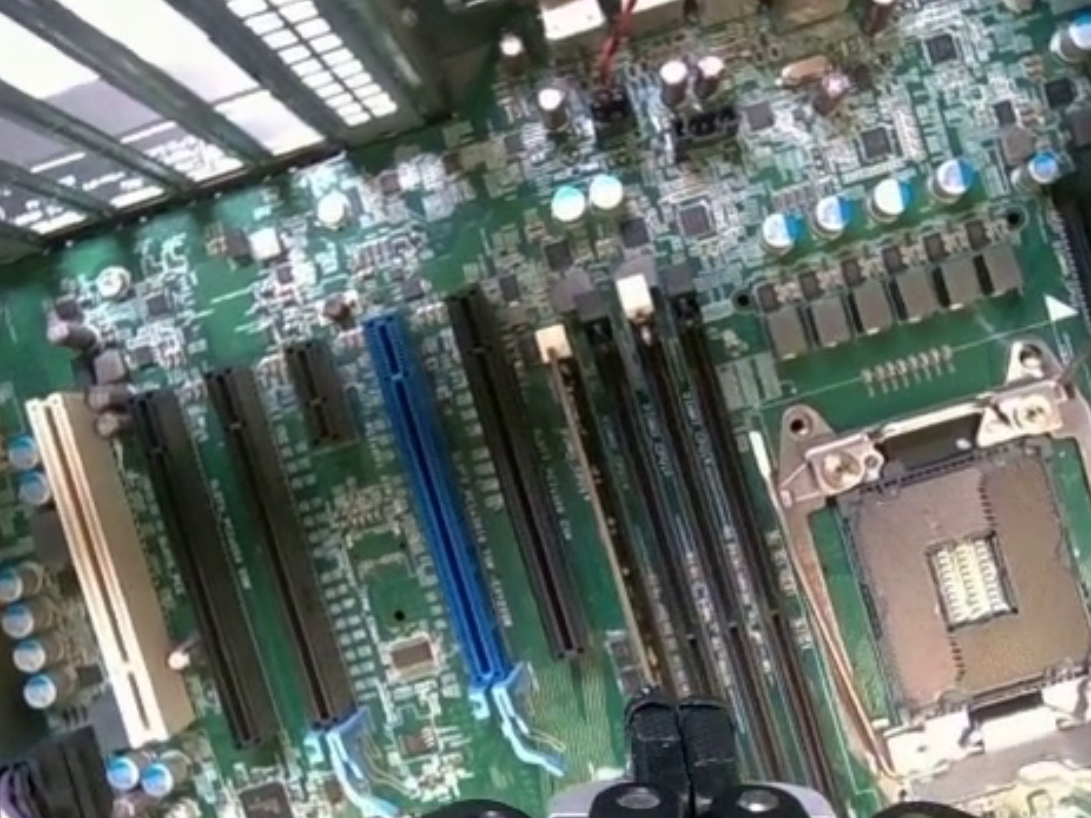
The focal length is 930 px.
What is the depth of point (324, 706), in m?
0.221
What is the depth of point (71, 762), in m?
0.222
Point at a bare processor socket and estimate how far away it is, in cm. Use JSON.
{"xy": [976, 574], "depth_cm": 22.1}
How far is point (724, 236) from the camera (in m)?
0.221
